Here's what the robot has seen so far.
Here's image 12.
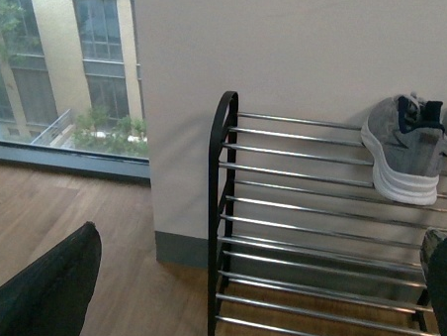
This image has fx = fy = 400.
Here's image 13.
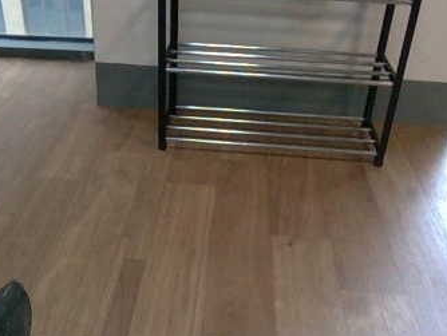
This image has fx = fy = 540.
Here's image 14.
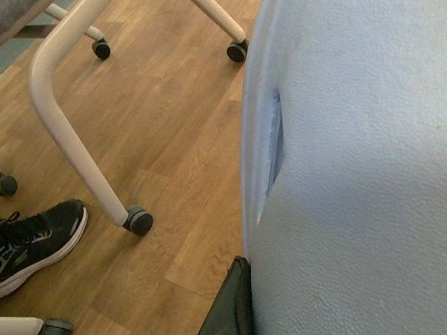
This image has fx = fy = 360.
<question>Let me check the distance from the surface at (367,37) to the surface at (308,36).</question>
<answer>14 millimetres</answer>
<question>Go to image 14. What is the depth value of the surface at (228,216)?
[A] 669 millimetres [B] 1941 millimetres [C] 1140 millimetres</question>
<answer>A</answer>
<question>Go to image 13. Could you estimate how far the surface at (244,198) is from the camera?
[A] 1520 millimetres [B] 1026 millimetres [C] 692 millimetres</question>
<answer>B</answer>
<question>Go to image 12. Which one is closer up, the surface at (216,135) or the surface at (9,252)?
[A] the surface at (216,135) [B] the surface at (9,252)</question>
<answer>A</answer>
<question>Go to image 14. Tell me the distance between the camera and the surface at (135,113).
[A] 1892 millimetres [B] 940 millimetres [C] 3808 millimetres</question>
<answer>B</answer>
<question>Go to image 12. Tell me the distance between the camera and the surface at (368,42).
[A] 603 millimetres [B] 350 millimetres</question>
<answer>A</answer>
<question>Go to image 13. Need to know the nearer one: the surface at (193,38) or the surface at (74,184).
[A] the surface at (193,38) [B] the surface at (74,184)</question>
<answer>B</answer>
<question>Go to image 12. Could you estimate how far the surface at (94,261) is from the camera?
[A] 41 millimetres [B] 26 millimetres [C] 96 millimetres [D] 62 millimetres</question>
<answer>C</answer>
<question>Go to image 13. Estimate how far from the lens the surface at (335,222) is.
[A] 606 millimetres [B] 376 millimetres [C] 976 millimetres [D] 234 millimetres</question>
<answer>C</answer>
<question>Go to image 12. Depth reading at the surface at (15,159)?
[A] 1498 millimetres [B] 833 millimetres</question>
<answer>A</answer>
